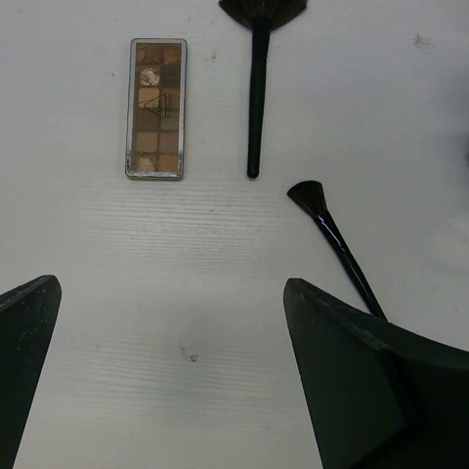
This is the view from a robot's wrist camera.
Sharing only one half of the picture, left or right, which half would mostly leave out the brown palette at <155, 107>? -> right
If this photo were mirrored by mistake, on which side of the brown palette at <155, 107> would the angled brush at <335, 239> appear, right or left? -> left
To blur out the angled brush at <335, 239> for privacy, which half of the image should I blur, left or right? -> right
